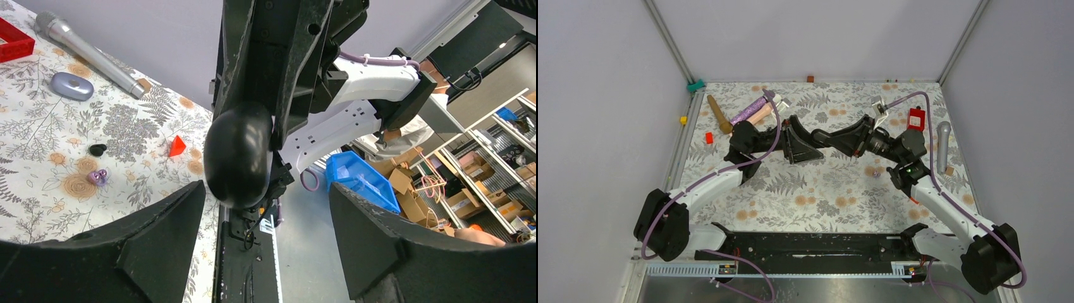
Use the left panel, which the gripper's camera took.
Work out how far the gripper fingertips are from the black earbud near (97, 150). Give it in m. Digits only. 0.413
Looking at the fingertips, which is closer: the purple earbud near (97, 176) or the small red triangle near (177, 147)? purple earbud
